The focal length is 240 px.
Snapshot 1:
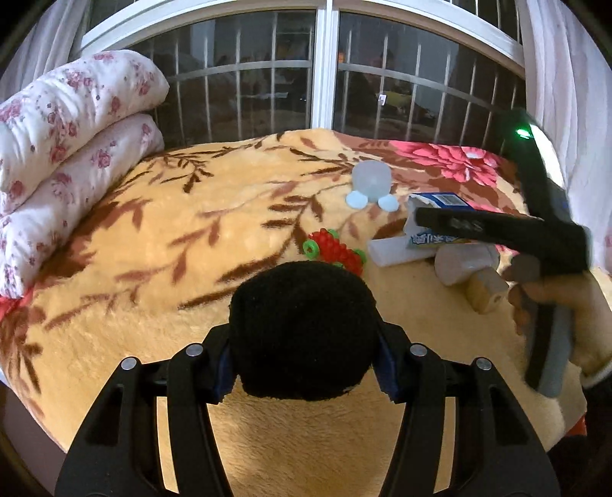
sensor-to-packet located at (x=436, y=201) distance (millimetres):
224
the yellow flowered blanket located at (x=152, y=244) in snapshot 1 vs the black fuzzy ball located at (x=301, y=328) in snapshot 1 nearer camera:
black fuzzy ball
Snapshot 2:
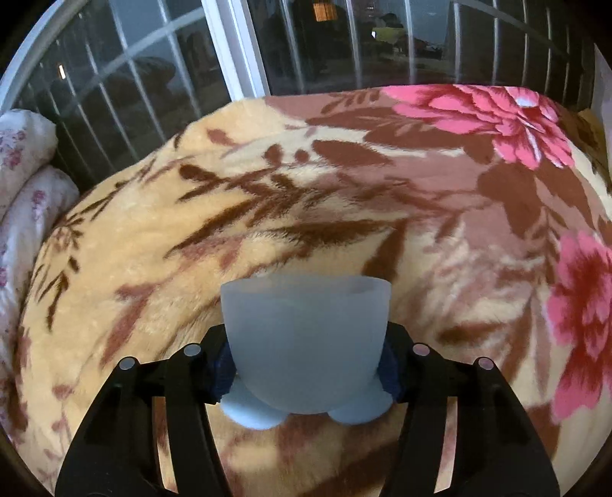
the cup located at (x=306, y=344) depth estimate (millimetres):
72
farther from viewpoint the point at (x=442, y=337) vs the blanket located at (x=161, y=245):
blanket located at (x=161, y=245)
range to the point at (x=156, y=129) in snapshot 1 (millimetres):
468
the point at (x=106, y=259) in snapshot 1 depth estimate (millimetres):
222
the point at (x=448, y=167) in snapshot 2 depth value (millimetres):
173
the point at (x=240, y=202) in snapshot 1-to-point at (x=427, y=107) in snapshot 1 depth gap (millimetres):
278
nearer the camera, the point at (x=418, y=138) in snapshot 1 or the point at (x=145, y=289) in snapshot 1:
point at (x=145, y=289) in snapshot 1
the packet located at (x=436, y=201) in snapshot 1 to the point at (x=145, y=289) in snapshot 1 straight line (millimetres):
316
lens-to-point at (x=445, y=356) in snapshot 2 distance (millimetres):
92
